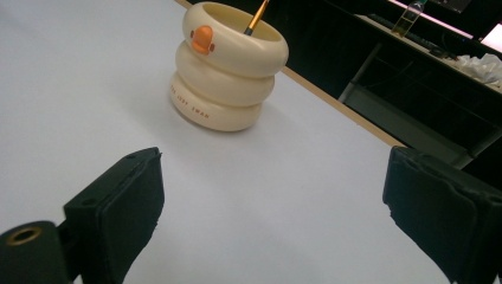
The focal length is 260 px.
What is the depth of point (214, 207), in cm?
19.6
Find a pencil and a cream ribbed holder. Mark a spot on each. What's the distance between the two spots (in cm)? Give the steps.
Pencil: at (255, 20), depth ≈ 26.6 cm
Cream ribbed holder: at (229, 62), depth ≈ 21.4 cm
Gap in the image plane ≈ 6.4 cm
Depth gap = 26.6 - 21.4 = 5.2 cm
Distance = √(gap in the image plane² + depth gap²) = √(6.4² + 5.2²) = 8.2 cm
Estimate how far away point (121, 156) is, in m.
0.198
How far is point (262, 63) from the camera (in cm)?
22.1
